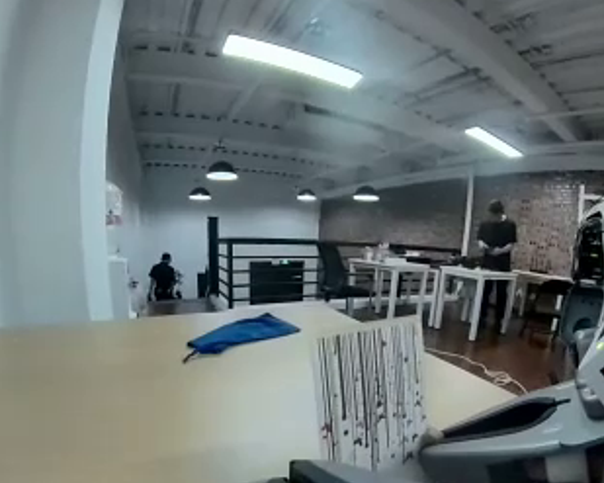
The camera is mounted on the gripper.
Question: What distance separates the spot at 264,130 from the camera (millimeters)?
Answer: 5072 mm

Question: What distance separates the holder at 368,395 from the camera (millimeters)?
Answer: 152 mm

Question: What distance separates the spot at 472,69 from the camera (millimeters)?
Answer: 2952 mm

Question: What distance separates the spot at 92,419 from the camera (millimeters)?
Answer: 257 mm

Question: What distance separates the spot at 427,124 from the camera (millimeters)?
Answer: 4421 mm

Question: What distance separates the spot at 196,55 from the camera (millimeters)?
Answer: 2966 mm

